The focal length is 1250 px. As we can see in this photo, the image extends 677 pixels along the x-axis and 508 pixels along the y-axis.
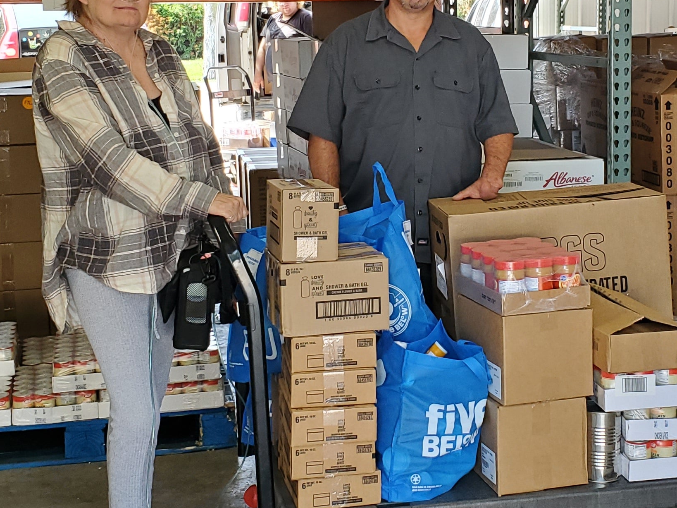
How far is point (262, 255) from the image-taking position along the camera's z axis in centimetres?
427

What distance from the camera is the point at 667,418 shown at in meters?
3.89

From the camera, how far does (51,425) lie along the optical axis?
5.37 meters

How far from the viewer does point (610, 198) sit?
4.41m

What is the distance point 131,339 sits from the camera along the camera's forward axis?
386cm

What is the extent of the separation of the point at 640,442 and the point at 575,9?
1511 cm

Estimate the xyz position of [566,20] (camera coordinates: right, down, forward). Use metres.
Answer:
(3.40, -3.48, 18.28)

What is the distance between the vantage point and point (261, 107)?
1189cm

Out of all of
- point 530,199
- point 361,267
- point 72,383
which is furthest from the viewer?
point 72,383

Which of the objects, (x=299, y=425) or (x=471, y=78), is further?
(x=471, y=78)

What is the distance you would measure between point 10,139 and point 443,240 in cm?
280

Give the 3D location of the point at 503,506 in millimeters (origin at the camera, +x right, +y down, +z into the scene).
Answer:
(504, 769, 3818)

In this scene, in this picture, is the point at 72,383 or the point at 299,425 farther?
the point at 72,383

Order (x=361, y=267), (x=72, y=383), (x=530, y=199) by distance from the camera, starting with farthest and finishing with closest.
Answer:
(x=72, y=383), (x=530, y=199), (x=361, y=267)

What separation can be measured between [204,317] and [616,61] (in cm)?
235

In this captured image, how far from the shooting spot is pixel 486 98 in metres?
4.77

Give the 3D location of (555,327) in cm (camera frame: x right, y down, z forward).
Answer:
(66, 22, 377)

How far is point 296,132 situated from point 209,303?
3.93 ft

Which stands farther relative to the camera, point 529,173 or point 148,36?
point 529,173

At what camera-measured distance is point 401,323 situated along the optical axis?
391 centimetres

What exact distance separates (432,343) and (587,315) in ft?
1.58

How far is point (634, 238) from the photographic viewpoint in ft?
14.5

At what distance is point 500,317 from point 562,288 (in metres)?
0.22
